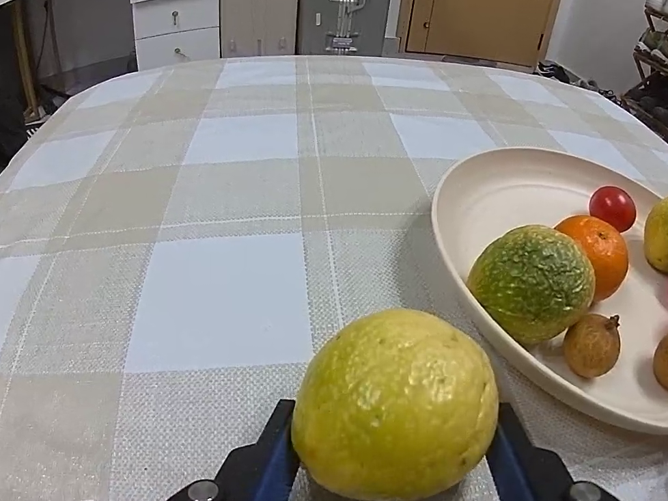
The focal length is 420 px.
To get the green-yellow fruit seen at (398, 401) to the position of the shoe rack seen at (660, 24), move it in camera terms 1406mm to the right, 1486mm up and 1401mm forward.
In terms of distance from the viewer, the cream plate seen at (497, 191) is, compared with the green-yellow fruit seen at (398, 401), farther.
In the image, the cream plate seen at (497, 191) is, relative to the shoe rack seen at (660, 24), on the left.
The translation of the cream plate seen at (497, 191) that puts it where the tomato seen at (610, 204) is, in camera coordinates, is 82mm to the right, 8mm down and 17mm back.
